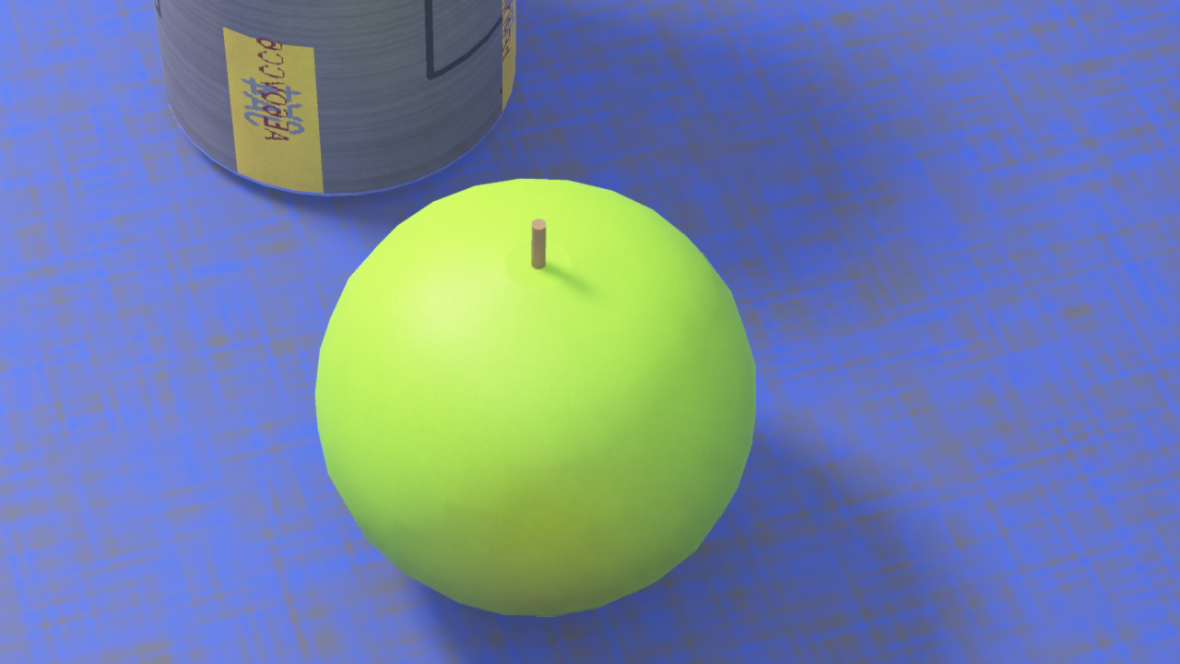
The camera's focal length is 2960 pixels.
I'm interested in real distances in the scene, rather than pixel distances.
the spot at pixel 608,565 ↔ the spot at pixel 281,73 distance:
5.1 inches
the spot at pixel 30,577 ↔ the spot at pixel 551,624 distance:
3.8 inches
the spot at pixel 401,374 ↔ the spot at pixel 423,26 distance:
3.9 inches
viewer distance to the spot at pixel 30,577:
21.5 inches
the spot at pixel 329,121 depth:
23.0 inches
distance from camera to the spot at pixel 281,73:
22.7 inches
